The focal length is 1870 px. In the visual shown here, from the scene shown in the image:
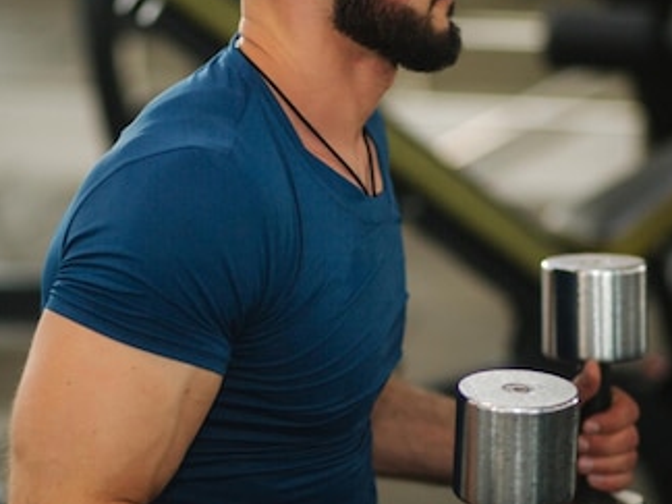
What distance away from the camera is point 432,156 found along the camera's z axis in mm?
2845

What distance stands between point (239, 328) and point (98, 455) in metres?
0.14

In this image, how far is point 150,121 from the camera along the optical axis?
1334 millimetres

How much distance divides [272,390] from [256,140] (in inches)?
7.1

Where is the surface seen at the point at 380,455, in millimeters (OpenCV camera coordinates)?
(39, 178, 1639)

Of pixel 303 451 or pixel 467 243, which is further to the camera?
pixel 467 243

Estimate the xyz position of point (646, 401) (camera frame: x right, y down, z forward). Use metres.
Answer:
(0.47, 0.23, 2.81)

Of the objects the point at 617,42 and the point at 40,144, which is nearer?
the point at 617,42

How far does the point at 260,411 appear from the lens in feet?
4.46

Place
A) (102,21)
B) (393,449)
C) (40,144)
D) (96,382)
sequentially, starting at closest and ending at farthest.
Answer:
(96,382), (393,449), (102,21), (40,144)

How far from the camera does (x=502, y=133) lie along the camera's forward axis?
212 inches

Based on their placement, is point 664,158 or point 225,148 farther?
point 664,158

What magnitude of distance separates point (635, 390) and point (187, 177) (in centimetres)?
161

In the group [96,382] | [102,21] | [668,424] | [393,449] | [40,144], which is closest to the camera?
[96,382]

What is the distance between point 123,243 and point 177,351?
0.08m

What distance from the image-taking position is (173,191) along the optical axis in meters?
1.28

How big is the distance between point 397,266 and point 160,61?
214 inches

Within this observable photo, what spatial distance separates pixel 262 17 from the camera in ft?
4.71

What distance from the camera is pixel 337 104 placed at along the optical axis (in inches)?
56.9

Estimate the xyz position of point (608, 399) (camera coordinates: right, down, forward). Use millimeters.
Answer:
(229, 124, 1566)

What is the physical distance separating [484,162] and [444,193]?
2.39m

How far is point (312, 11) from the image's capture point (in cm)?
141

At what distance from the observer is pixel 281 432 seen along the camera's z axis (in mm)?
1375
